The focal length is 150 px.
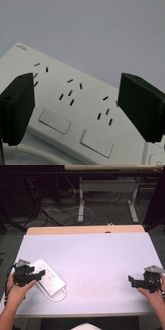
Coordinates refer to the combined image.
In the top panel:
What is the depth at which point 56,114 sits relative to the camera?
144mm

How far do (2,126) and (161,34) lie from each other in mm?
316

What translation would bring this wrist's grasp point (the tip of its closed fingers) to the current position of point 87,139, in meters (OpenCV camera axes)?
(0.006, 0.044, 0.023)

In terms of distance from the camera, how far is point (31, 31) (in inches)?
9.05

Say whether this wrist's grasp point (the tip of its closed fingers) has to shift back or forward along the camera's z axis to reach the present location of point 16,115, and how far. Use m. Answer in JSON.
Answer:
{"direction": "back", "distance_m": 0.044}

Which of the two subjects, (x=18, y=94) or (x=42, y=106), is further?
(x=42, y=106)

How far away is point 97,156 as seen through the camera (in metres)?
0.13

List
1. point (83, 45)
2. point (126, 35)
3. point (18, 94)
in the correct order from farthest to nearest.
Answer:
1. point (126, 35)
2. point (83, 45)
3. point (18, 94)

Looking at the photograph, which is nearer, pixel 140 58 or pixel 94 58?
pixel 94 58

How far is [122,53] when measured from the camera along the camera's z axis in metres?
0.25

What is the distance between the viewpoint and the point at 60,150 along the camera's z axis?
0.485 feet

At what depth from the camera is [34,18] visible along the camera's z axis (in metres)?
0.25

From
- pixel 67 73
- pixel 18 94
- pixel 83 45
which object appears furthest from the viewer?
pixel 83 45

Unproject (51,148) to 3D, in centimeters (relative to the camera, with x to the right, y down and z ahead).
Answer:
(-3.2, 6.7, 14.8)

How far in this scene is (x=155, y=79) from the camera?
23.3 centimetres

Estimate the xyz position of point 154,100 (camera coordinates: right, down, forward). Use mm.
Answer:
(36, 9, 80)

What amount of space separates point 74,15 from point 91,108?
19.3 centimetres

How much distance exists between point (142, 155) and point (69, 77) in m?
0.10

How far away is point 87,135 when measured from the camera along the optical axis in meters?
0.14

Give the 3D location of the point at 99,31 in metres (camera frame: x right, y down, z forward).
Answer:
(0.028, -0.088, 0.264)

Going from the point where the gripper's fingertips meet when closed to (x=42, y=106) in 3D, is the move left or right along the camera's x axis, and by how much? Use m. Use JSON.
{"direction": "left", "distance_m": 0.038}

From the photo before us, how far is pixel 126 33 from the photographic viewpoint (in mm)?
277

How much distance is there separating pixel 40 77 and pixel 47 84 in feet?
0.04

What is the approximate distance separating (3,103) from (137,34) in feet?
0.89

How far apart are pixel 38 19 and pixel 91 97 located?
172mm

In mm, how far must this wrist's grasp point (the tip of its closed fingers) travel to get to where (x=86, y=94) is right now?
51

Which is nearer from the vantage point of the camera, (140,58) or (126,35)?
(140,58)
